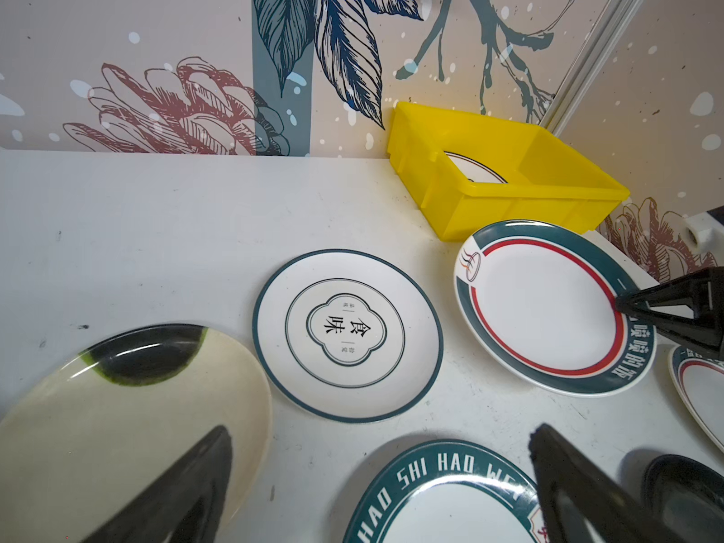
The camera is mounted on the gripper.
- the spot at column 566, row 59 z-depth: 0.604 meters
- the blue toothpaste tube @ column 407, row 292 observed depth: not found
- pixel of the yellow plastic bin: column 511, row 207
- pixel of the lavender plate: lavender plate not visible
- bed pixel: can't see any bed
- depth to the spot at column 276, row 92: 0.453 meters
